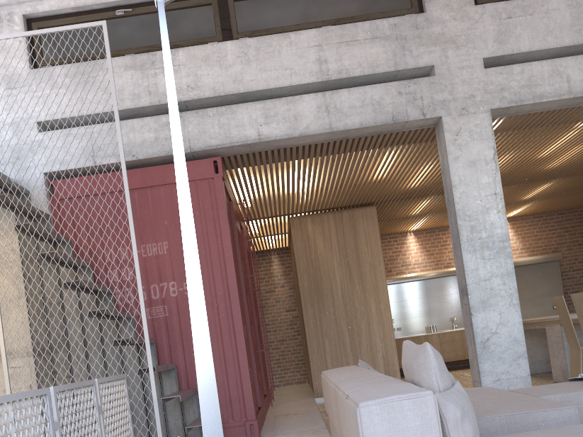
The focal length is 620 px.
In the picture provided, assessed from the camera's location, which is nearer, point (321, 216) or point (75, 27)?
point (75, 27)

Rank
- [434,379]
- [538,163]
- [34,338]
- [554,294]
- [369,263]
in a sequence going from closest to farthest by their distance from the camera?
1. [434,379]
2. [34,338]
3. [538,163]
4. [369,263]
5. [554,294]

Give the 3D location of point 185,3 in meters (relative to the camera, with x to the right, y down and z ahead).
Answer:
(-1.15, -2.31, 7.28)

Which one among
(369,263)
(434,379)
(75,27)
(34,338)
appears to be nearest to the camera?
(434,379)

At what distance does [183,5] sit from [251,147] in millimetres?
1708

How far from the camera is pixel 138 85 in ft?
23.1

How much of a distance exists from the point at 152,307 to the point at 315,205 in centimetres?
431

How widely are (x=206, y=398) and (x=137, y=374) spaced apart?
304 cm

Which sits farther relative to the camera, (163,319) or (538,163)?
(538,163)

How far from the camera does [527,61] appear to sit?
290 inches

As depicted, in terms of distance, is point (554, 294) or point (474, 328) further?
point (554, 294)

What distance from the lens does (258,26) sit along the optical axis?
7.27 metres

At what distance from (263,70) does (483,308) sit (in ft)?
11.4

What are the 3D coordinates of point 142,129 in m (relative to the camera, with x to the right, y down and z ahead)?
(-1.61, -0.94, 6.93)

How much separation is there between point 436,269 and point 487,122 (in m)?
8.02

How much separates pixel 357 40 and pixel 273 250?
25.6 feet

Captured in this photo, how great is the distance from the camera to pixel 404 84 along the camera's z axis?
7030 mm

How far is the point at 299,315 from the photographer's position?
46.3ft

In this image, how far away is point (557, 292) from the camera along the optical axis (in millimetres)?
14031

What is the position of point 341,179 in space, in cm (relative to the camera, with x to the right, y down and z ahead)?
(71, -54, 907)

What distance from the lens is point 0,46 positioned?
7116mm

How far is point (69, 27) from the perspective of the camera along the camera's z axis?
6078mm

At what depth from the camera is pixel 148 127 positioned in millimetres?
6943
